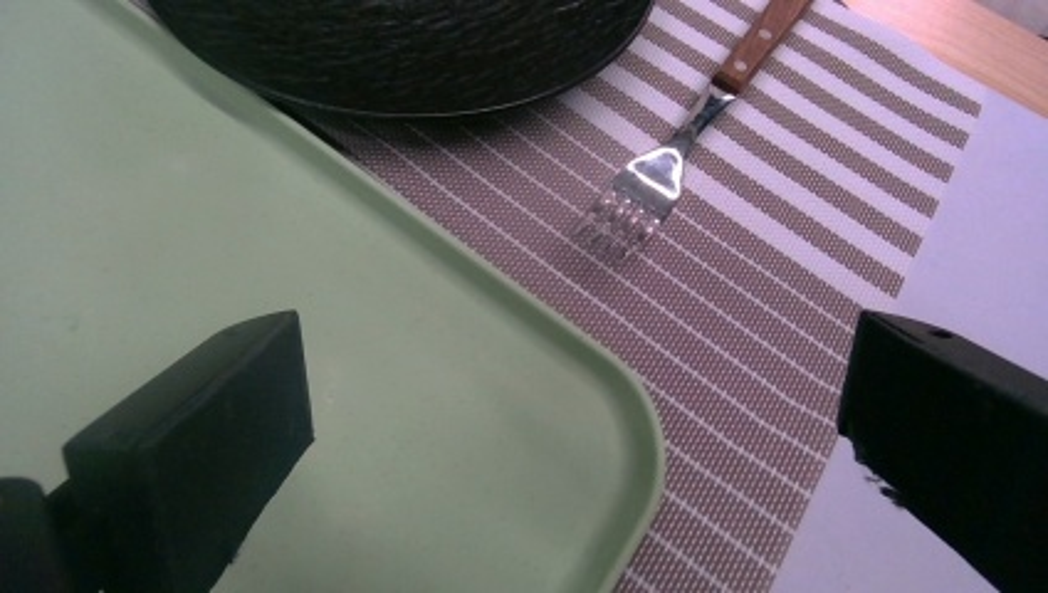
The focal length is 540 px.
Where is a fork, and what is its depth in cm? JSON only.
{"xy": [621, 223], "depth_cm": 19.6}
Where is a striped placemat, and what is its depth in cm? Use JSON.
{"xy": [784, 248], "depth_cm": 20.2}
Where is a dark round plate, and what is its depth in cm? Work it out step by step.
Location: (354, 55)
Edge pixels: (201, 58), (611, 58)
Apparent size = 611 - 201 = 410 px
Physical size: about 14.2 cm
Depth = focal length * physical size / apparent size = 540 * 14.2 / 410 = 18.7 cm
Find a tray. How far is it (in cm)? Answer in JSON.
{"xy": [191, 221], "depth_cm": 17.3}
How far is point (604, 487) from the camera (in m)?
0.156
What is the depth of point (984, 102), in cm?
25.1
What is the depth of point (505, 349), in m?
0.168
